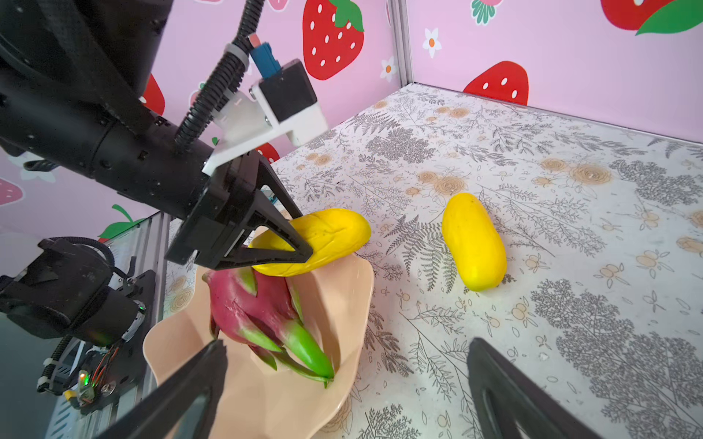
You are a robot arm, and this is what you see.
Q: In top-left-origin pixel coordinates, would checking whether the y of the yellow oblong fruit seen at 472,238 exceeds the y of the dragon fruit seen at 255,308 return true?
A: no
Q: If a crop box centered on the dragon fruit seen at 255,308 were slid until it was centered on the yellow oblong fruit seen at 472,238, would it slide left or right?
A: right
Q: From the camera's view, to catch the dragon fruit seen at 255,308 before it topples sideways into the yellow oblong fruit seen at 472,238, put the support on its right or left side?
A: right
